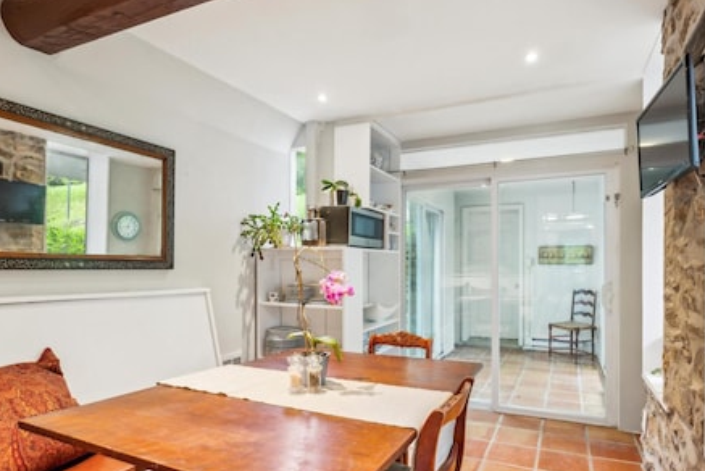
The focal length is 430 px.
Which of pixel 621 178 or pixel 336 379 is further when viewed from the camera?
pixel 621 178

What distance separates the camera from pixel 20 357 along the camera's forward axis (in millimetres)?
2051

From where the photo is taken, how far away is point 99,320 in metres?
2.39

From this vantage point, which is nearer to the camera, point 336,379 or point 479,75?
point 336,379

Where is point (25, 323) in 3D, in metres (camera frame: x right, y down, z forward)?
(-1.53, 0.43, 2.10)

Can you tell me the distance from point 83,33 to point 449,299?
3.51 m

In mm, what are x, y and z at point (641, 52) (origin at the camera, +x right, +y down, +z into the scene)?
(1785, -1115, 2590)

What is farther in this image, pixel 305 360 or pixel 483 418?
pixel 483 418

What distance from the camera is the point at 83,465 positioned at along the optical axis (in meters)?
1.80

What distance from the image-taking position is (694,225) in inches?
65.5

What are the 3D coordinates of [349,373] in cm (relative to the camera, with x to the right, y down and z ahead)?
(-1, 69, 206)

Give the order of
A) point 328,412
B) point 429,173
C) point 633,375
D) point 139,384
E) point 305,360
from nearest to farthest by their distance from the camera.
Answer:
point 328,412 → point 305,360 → point 139,384 → point 633,375 → point 429,173

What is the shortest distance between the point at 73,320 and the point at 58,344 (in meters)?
0.14

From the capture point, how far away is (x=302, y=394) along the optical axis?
5.73ft

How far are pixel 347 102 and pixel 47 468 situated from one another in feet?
9.64

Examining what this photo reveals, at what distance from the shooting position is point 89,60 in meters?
2.52

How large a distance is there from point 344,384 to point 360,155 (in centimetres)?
232

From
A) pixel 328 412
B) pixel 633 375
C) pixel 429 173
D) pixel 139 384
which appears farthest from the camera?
pixel 429 173

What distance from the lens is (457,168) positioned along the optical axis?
4.06 metres

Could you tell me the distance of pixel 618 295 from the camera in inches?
129

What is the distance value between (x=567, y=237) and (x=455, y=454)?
2.73 m

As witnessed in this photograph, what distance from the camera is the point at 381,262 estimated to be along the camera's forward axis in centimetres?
418

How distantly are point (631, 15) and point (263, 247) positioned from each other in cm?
290
